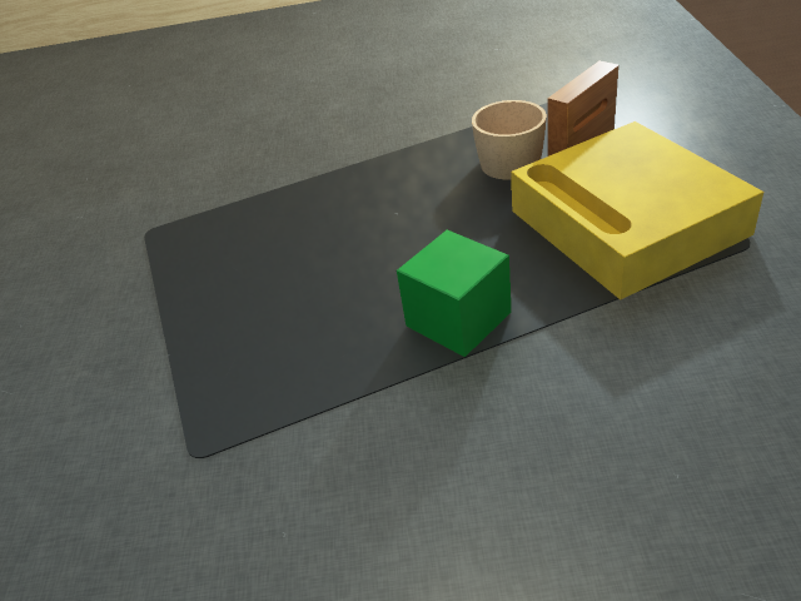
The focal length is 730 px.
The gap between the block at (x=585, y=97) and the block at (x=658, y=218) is 13 mm.
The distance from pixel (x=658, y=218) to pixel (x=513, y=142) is 160 mm.
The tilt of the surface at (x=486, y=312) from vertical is 0°.
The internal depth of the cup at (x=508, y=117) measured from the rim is 44 mm.
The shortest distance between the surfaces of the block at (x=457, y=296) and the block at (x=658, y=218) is 73 mm.
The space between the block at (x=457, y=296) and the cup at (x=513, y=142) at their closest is 148 mm.
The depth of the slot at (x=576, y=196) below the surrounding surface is 17 mm.
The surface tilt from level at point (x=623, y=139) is 0°.
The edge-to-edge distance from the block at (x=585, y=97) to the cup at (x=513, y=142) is 5 mm.
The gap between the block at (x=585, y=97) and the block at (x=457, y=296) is 173 mm.
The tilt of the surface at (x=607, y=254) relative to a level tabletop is 89°.
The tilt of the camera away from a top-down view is 49°.
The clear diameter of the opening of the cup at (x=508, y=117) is 61 mm.
